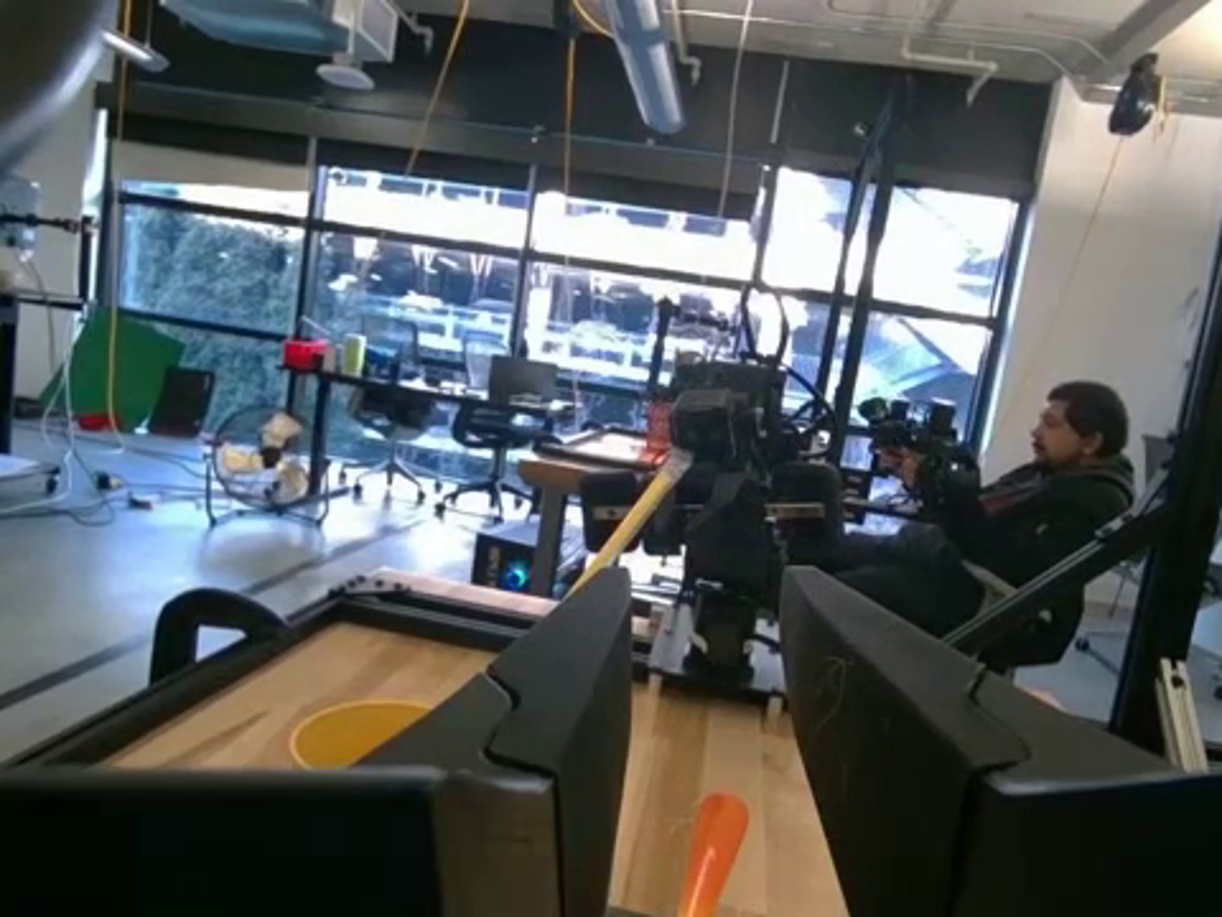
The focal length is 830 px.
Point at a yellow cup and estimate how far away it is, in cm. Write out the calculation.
Pixel: (352, 727)
Edge pixels: (294, 758), (403, 704)
Span in the image = √((403 - 294)² + (758 - 704)²) = 122 px
Actual span ≈ 5.5 cm
Depth = focal length × actual span / span in the image = 830 × 5.5 / 122 = 37.4 cm
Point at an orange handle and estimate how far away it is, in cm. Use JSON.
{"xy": [724, 813], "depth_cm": 33.3}
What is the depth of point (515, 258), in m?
4.524
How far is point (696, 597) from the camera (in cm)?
74.9
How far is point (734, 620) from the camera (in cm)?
74.5
